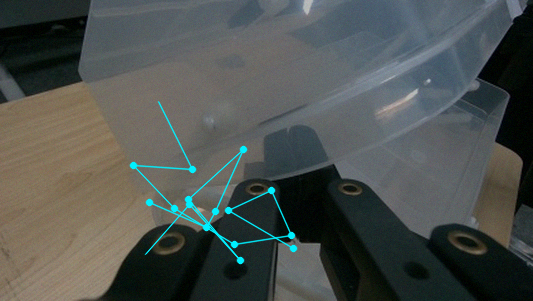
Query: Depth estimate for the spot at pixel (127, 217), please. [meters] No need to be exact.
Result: 0.28
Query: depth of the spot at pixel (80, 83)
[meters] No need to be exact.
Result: 0.42
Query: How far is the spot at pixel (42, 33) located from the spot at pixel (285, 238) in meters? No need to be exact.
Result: 2.19
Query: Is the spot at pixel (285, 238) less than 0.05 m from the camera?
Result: no
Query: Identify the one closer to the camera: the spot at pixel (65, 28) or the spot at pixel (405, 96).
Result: spot at pixel (405, 96)
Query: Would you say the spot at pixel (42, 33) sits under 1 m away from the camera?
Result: no
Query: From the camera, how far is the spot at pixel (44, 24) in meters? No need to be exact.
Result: 1.63
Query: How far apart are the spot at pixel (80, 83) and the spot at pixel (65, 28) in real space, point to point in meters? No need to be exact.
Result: 1.79
